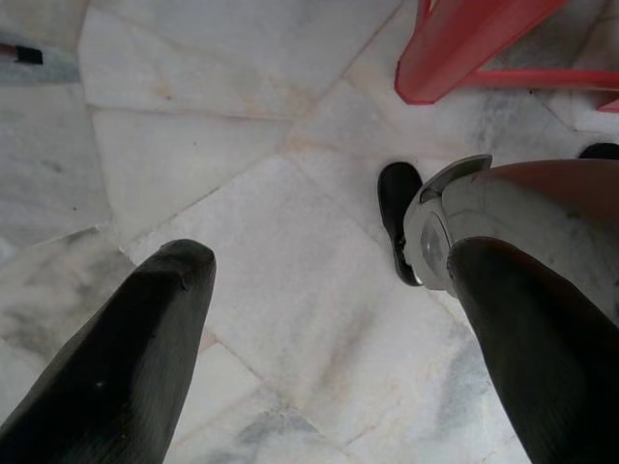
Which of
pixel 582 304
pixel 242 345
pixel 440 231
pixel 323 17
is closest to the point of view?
pixel 582 304

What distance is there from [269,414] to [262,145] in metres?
0.463

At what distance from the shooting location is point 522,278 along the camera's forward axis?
0.076 m

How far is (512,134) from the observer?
591 mm

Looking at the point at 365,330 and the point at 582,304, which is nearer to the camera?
the point at 582,304

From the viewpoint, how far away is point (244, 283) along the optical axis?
65.4 centimetres

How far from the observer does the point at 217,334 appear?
671mm

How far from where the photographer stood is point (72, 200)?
653 millimetres

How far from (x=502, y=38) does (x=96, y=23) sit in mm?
594

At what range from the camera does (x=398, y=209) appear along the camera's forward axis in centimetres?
56.6

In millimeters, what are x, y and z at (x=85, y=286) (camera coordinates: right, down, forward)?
(-396, 99, 678)

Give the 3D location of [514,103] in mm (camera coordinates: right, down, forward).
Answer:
(300, -188, 582)

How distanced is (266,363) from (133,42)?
56.3 cm

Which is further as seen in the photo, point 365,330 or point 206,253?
point 365,330

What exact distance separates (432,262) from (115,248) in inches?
21.11

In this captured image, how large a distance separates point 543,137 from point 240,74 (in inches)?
18.51

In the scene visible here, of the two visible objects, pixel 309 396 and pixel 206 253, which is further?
pixel 309 396

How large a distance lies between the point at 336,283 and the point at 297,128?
0.256 m

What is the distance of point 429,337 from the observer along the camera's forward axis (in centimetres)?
64.4

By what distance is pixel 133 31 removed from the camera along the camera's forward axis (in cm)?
60.2

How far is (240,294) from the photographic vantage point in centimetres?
65.8

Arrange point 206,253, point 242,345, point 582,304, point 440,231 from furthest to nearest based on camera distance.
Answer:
1. point 242,345
2. point 440,231
3. point 206,253
4. point 582,304

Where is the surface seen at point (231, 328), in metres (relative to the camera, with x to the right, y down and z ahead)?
(-0.138, 0.168, 0.667)
